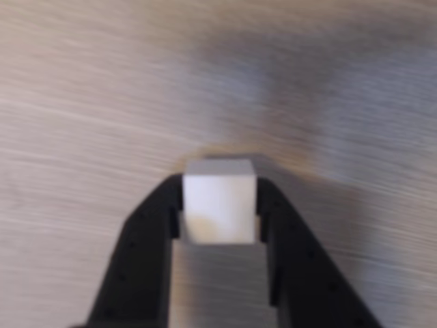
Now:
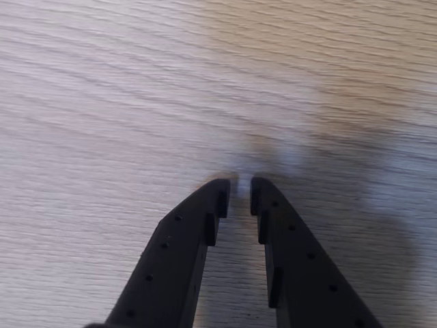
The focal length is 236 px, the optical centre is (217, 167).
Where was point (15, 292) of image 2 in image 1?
out of view
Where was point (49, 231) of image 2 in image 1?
out of view
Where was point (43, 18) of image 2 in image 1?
out of view
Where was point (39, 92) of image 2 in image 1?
out of view
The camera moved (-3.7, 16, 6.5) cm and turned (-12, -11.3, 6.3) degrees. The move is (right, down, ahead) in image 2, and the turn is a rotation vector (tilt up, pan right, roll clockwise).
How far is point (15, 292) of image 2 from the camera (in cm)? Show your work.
In image 1: out of view, so can't triangulate
Estimated depth ≈ 11.8 cm
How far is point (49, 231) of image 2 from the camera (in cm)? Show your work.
In image 1: out of view, so can't triangulate
Estimated depth ≈ 11.4 cm
